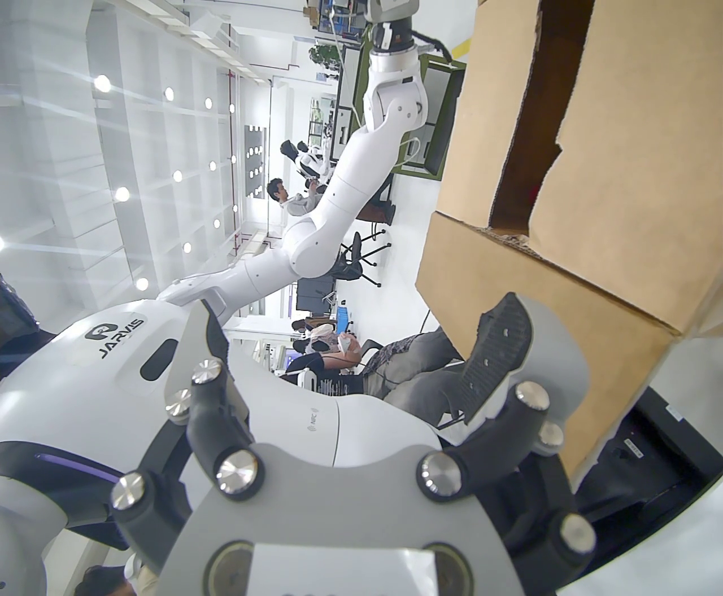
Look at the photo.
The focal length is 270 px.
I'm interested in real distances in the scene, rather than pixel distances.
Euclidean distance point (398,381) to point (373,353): 30.1 cm.
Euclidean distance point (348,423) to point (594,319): 35.9 cm.
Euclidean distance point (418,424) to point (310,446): 20.4 cm.
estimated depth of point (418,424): 47.0 cm.
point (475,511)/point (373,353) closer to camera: Point (475,511).
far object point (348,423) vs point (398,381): Point (398,381).
